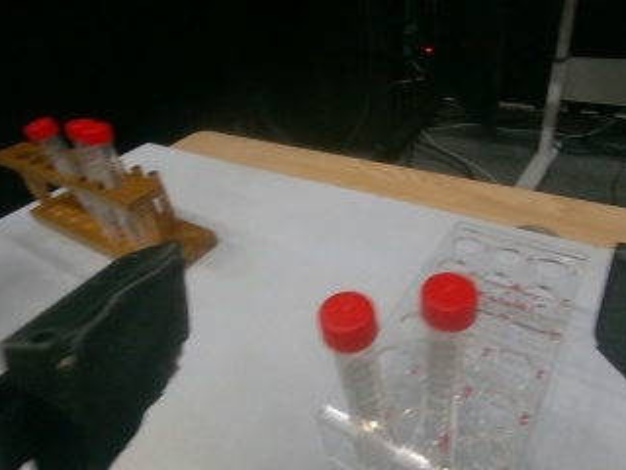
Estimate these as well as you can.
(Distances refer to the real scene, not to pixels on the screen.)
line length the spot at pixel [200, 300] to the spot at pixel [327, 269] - 10.8 centimeters
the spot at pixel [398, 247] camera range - 36.9 centimeters
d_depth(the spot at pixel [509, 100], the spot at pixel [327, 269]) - 162.5 centimeters
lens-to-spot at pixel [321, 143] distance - 168.5 centimeters
